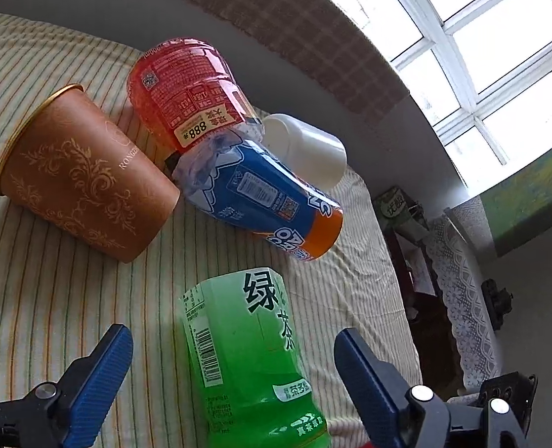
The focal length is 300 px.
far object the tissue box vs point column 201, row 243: no tissue box visible
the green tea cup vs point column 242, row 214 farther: point column 242, row 214
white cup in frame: yes
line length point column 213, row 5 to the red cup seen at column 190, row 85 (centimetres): 26.2
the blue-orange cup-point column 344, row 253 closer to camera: blue-orange cup
